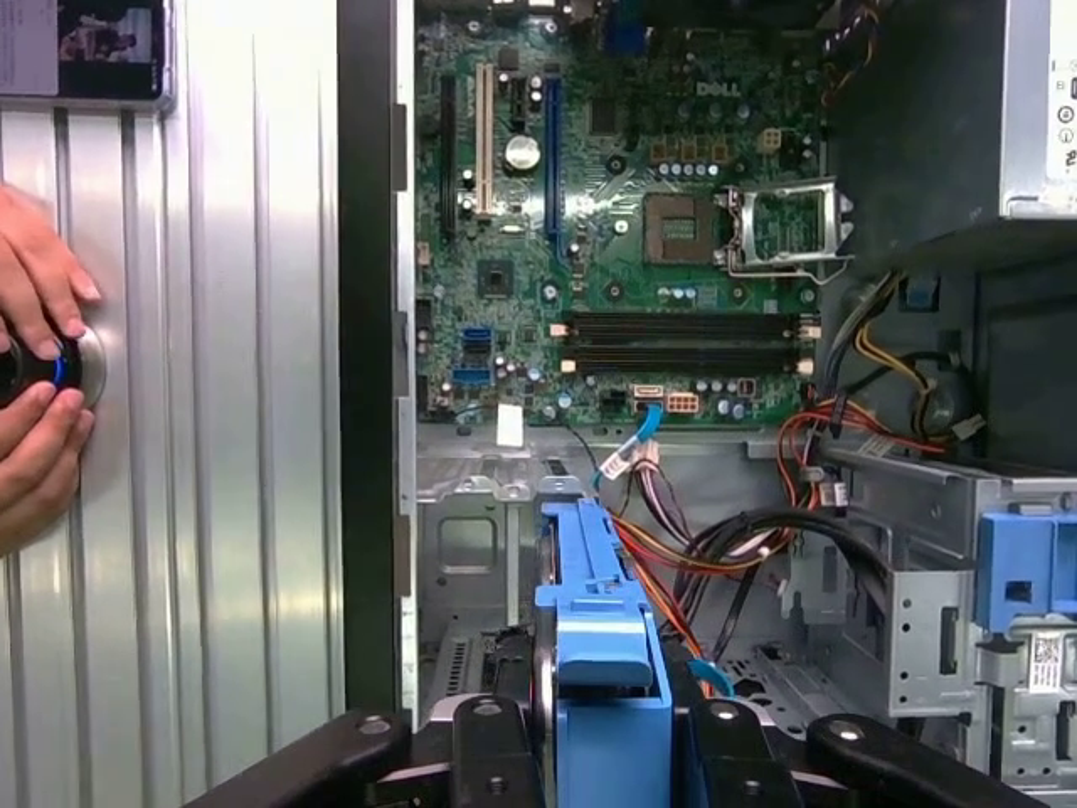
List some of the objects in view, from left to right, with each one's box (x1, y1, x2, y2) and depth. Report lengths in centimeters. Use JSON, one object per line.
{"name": "smartphone", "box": [0, 0, 173, 109], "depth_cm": 38.5}
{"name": "green computer motherboard", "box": [416, 17, 823, 428], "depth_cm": 40.0}

